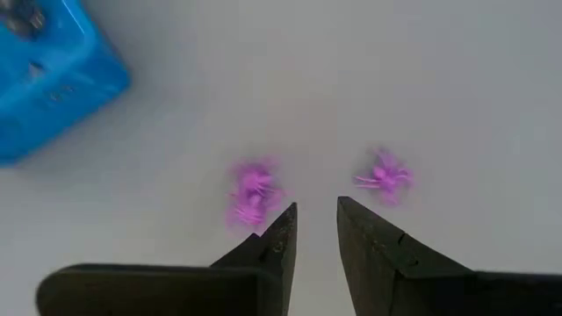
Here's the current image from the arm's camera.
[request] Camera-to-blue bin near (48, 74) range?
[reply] Approximately 106 mm
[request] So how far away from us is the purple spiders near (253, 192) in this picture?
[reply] Approximately 159 mm
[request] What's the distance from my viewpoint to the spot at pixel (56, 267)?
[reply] Approximately 157 mm
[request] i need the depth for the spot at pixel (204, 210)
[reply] Approximately 159 mm
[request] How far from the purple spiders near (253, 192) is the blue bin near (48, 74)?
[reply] Approximately 102 mm
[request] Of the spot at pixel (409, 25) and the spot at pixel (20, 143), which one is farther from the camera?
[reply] The spot at pixel (409, 25)
